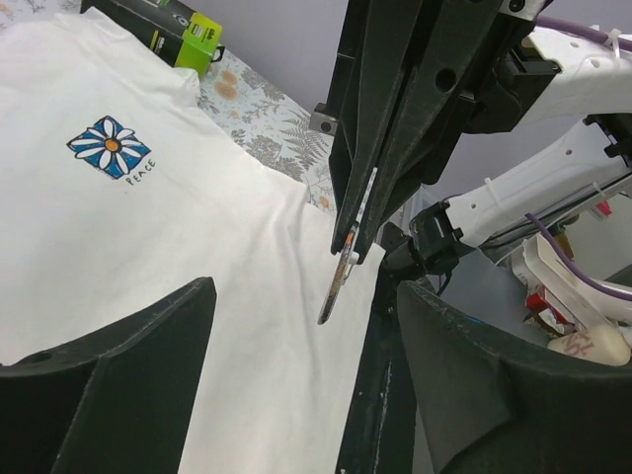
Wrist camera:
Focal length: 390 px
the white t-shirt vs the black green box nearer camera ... white t-shirt
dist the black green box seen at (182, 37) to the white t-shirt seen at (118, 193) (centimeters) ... 28.4
